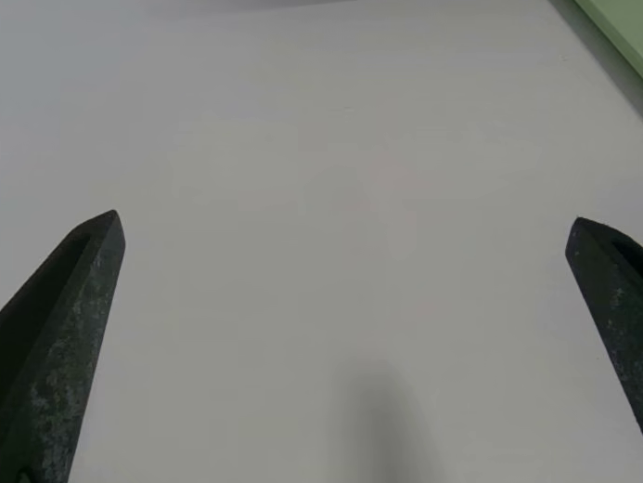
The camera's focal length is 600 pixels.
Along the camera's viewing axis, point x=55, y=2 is 0.447 metres out.
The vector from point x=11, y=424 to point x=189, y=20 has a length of 0.378 metres.
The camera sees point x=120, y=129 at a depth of 0.317 metres.
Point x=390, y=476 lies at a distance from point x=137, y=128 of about 0.224 metres.
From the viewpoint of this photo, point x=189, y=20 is 0.403 metres away.
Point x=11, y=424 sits 0.071 metres from the camera.
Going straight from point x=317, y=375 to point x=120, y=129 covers 0.189 metres.
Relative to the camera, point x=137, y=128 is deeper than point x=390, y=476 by 0.140 metres.
